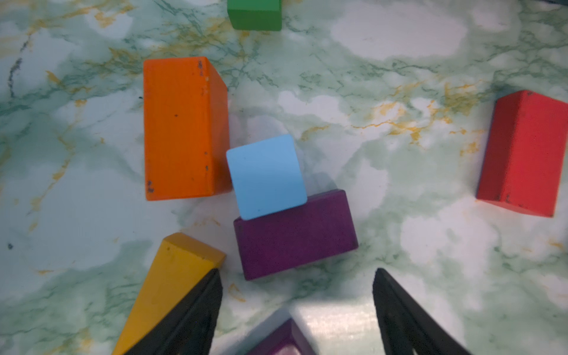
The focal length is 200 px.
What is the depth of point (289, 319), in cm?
11.0
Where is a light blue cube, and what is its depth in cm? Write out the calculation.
Position in the image: (266, 176)
Edge pixels: (233, 186), (300, 168)
Apparent size = sqrt((300 - 233)^2 + (186 - 168)^2) = 69 px
True size: about 3.0 cm
Depth = focal length * true size / apparent size = 200 * 3.0 / 69 = 8.7 cm
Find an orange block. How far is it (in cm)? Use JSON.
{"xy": [184, 128], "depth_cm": 8.7}
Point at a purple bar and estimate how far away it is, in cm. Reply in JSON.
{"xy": [295, 235], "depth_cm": 10.2}
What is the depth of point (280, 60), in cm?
12.2
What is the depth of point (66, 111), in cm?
11.5
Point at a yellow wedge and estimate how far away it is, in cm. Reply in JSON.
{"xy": [172, 277], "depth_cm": 9.7}
